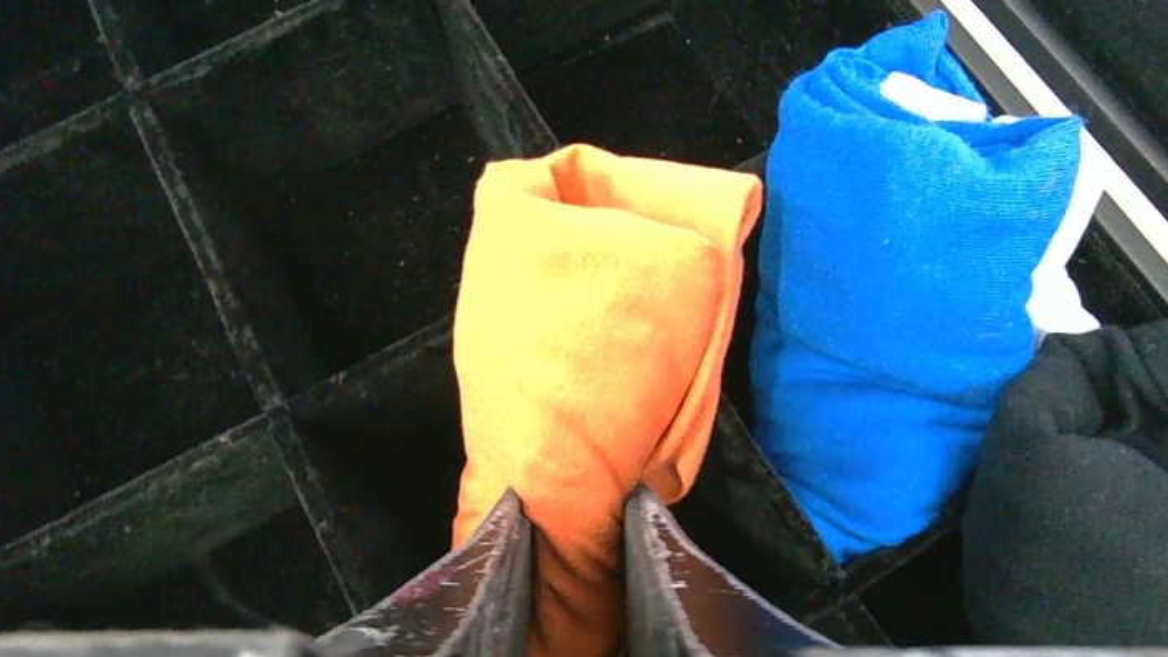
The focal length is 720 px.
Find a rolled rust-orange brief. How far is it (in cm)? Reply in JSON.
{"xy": [596, 315], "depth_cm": 11.7}
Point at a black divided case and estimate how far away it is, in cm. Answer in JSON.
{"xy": [149, 298], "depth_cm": 20.1}
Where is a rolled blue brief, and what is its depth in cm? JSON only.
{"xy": [894, 282], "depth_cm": 11.8}
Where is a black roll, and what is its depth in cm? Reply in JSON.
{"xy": [1125, 497], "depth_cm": 10.3}
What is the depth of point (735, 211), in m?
0.12
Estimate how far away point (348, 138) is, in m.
0.20
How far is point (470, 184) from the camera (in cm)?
20.6
